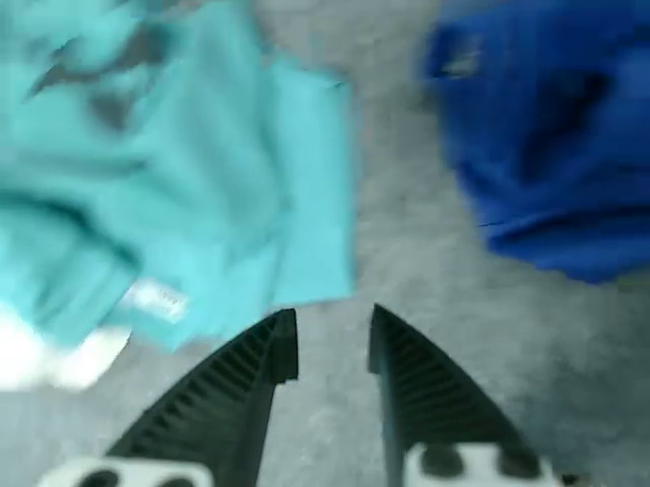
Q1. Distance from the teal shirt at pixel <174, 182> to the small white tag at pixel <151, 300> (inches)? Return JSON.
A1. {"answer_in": 3.0}

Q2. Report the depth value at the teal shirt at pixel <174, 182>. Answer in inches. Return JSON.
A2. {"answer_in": 8.4}

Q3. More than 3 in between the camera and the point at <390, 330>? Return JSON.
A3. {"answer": true}

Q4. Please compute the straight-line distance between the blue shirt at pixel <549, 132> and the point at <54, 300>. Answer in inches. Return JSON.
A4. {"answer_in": 9.8}

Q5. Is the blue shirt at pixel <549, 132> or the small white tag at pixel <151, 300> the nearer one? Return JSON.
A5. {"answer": "blue shirt"}

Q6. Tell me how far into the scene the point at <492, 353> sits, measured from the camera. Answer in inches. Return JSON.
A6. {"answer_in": 9.4}

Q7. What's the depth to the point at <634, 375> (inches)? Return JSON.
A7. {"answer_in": 8.9}

